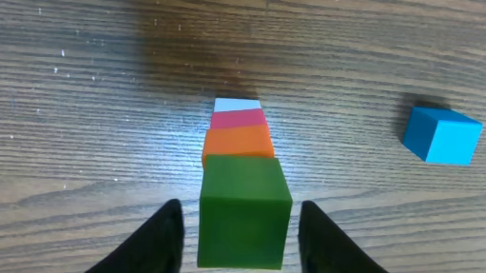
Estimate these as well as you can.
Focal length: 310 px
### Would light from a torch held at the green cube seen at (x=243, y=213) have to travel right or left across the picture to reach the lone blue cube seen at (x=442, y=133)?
Right.

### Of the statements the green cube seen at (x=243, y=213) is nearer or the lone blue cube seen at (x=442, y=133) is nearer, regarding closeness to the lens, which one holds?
The green cube is nearer.

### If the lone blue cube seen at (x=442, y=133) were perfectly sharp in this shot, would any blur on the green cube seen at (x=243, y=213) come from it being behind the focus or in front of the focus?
In front of the focus.

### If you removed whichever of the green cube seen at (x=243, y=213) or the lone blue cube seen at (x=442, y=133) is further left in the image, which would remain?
The lone blue cube.

